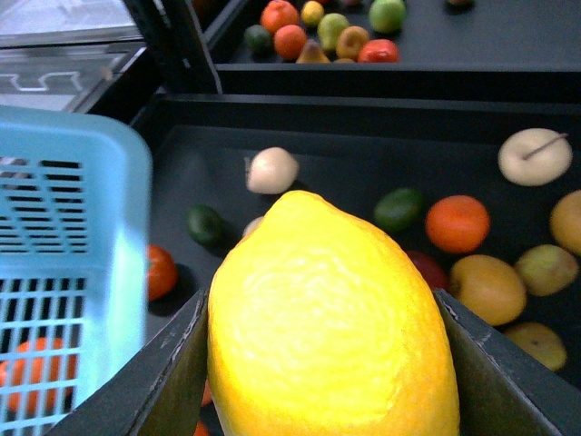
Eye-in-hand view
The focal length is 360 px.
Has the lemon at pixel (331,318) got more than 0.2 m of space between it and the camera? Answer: No
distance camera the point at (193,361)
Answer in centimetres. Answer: 7.7 cm
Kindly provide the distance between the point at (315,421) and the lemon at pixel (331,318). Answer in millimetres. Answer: 19 mm
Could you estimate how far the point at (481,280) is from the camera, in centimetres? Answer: 43.2 cm
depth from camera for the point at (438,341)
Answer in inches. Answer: 3.1 in
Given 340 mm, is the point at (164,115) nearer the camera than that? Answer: No
